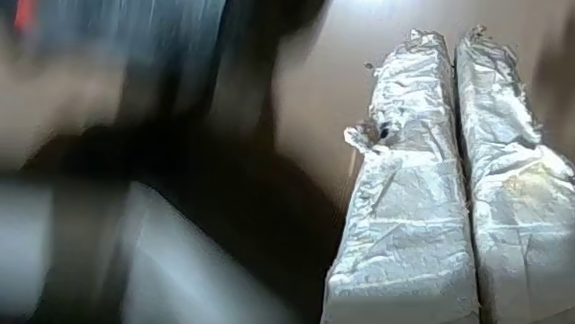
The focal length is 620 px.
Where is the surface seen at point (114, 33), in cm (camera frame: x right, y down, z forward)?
(-13.7, -10.5, 52.2)

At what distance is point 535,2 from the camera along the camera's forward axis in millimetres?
548

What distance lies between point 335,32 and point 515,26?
7.01 inches

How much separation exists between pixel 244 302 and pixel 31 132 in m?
0.42

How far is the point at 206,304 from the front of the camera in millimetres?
457

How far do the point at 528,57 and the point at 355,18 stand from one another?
0.577ft

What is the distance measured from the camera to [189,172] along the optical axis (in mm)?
714

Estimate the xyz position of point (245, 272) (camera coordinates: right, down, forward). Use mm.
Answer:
(-28, 80, 480)

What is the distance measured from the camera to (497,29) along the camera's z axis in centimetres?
56.6

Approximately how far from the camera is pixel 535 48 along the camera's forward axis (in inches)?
22.05

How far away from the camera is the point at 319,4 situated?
2.019ft

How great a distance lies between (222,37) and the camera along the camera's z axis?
49.6 centimetres

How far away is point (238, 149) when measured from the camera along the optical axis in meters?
0.69

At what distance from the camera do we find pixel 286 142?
0.67 metres

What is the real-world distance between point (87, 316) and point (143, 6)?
0.23 meters

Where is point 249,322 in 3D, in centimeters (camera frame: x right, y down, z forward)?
(-2.3, 11.0, 45.6)
